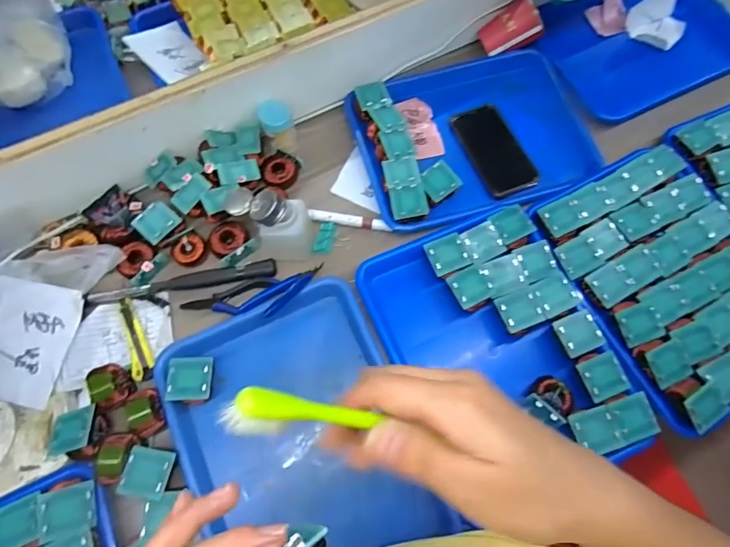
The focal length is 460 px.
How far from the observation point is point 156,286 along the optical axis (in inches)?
23.73

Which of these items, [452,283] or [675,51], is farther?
[675,51]

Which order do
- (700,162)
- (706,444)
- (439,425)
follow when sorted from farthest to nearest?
(706,444) → (700,162) → (439,425)

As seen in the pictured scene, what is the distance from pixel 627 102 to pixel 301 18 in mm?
526

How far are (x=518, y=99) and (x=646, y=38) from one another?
293mm

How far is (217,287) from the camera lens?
603 mm

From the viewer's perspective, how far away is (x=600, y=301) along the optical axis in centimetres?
56.0

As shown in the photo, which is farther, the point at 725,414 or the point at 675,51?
the point at 675,51

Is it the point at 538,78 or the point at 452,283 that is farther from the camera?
the point at 538,78

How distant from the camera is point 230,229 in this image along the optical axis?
611 mm

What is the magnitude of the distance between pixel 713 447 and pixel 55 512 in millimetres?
1758

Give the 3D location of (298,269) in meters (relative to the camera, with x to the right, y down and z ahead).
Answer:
(-0.088, -0.006, 0.615)

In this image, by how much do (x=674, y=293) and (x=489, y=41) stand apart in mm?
467

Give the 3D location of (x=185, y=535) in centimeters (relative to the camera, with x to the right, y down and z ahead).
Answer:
(-7.7, 11.3, 20.7)

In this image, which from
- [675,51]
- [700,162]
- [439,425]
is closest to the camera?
[439,425]

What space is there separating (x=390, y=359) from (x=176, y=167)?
37.6 centimetres

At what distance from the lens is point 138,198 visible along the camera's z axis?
0.650 metres

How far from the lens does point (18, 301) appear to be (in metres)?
0.554

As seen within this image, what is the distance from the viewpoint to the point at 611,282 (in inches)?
22.04

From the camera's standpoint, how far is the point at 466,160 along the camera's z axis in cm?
67.4

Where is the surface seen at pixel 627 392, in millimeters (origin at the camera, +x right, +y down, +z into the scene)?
(306, 137, 528)

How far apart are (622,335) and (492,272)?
17.3 centimetres

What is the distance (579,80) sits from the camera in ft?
2.331
